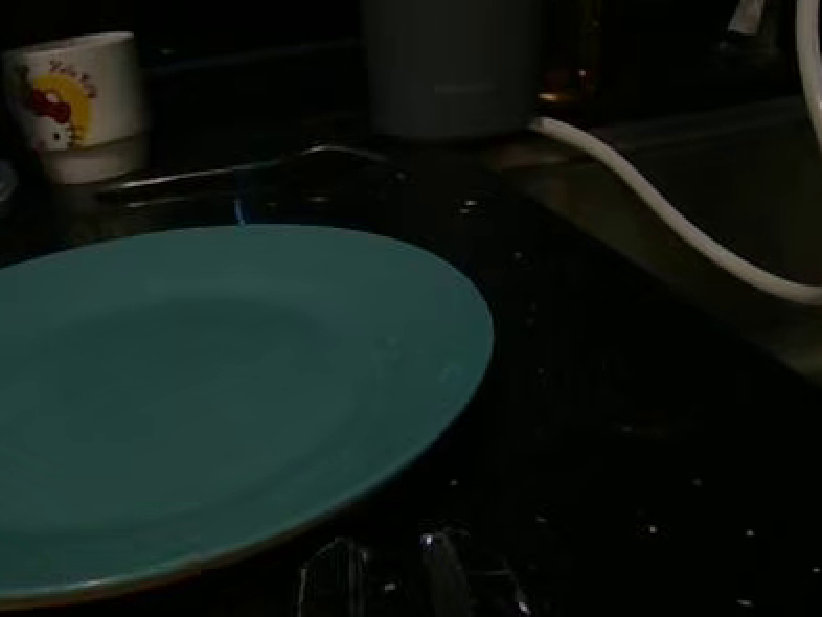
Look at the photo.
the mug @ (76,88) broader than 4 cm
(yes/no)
yes
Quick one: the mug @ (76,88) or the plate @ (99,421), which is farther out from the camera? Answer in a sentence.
Given the plate @ (99,421) and the mug @ (76,88), the farther one from the lens is the mug.
